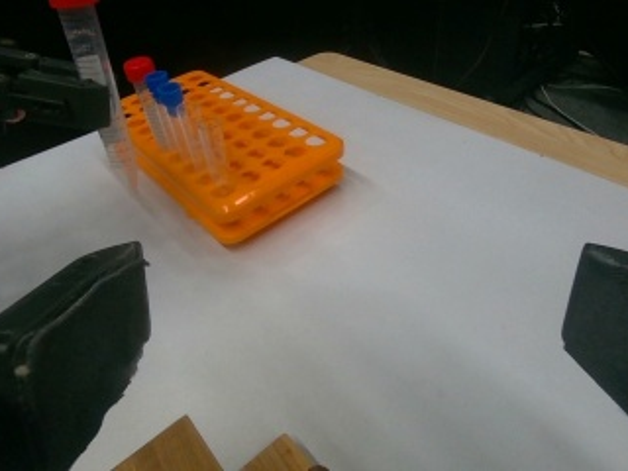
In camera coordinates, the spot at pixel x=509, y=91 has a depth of 157.2 centimetres.
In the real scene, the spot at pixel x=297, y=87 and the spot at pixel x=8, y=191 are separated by 33.5 centimetres, point to point.
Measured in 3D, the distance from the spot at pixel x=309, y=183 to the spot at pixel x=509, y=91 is 150.5 centimetres.
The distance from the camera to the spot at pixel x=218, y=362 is 25.9 centimetres.
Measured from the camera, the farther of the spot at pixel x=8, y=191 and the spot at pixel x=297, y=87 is the spot at pixel x=297, y=87.
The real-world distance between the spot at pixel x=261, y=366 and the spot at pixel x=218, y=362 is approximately 2.7 centimetres.
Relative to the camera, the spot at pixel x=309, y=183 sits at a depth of 34.8 centimetres.
